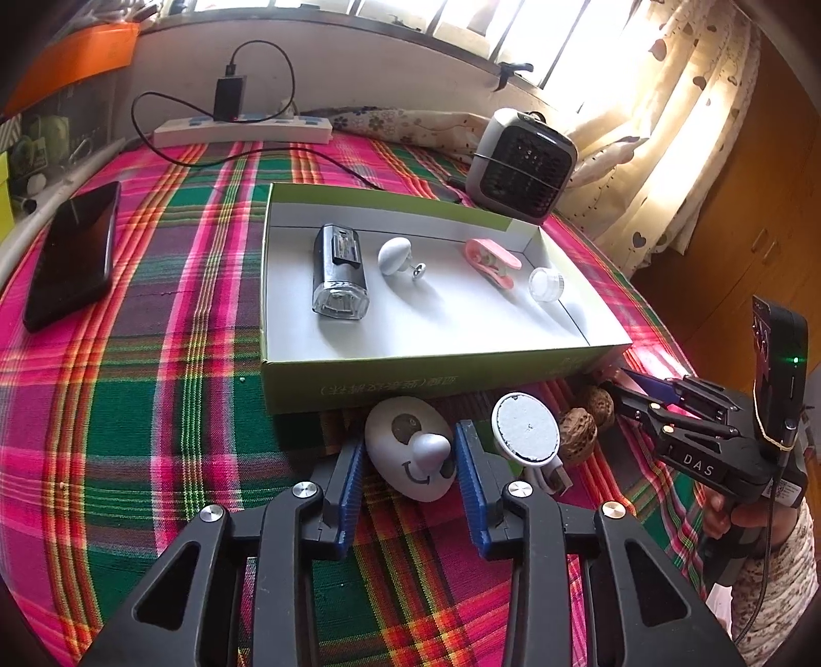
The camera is 12.3cm above the work surface.
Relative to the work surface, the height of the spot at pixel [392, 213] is 2.1cm.
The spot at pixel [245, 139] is 0.0cm above the work surface.
